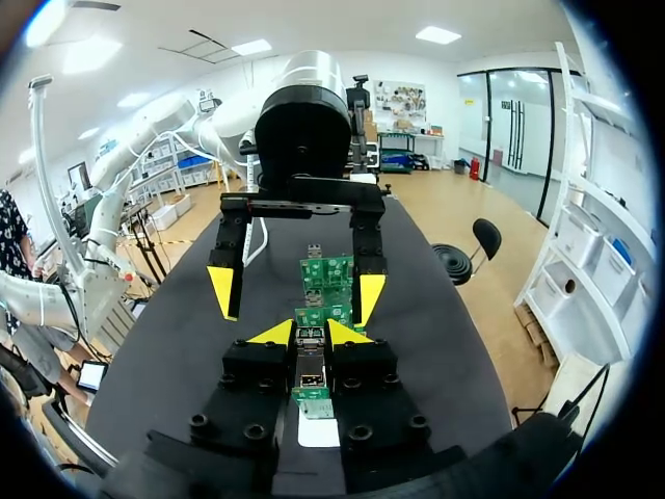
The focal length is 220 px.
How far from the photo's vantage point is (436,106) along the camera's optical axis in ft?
10.51

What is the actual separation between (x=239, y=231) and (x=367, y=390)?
140 mm

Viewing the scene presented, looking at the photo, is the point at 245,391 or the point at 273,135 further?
the point at 273,135

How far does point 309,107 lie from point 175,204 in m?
3.53

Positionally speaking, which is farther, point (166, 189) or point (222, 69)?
point (166, 189)

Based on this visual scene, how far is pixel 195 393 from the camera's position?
0.755ft

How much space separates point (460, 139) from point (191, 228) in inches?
202.34

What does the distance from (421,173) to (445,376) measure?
400.0cm

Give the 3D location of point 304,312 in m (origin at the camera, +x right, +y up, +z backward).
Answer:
(-0.012, -0.065, -0.196)

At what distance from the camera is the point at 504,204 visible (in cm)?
236.5

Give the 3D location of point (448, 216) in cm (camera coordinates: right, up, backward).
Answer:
(146.5, 28.8, -215.3)

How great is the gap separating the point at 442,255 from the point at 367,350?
1200 mm

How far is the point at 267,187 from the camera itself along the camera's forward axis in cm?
17.6

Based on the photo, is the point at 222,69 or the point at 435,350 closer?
the point at 435,350

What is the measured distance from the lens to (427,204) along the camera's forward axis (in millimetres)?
2449

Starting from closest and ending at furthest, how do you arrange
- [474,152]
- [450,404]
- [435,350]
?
1. [450,404]
2. [435,350]
3. [474,152]

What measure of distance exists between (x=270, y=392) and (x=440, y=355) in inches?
12.18

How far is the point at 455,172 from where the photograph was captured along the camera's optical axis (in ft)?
11.97

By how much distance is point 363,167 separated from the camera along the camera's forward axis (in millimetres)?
2469

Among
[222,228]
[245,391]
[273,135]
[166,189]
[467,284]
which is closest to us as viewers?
[245,391]

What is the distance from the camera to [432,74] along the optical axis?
2825 mm

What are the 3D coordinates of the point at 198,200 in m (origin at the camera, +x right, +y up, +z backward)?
(-2.107, 0.747, -3.427)

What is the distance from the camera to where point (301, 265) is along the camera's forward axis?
259mm
